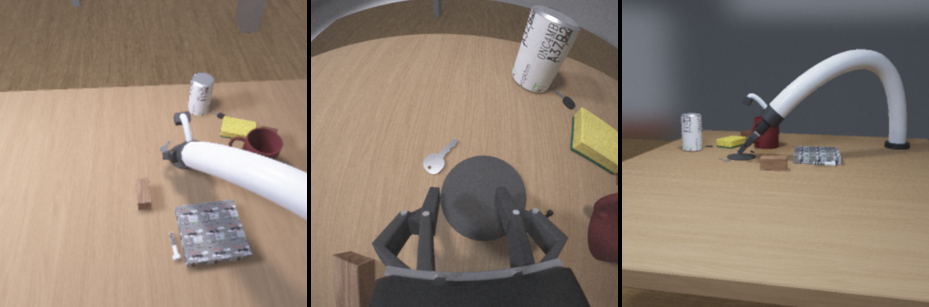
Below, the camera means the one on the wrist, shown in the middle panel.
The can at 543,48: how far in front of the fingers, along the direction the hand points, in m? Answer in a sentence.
The approach-axis offset between the TCP and the can at 543,48 is 0.058m.
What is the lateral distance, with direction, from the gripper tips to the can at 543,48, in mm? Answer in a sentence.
Taken left-right from the claw, the can at 543,48 is located 94mm to the right.
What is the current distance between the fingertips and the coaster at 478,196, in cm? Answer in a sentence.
The straight-line distance between the gripper tips and the coaster at 478,196 is 2.3cm.
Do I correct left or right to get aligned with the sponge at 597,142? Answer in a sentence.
Compared with the jaws, the sponge at 597,142 is off to the right.
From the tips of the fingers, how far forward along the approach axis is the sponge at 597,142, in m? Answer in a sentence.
Measured along the approach axis, the fingertips are short of the sponge at 597,142 by 0.031m.
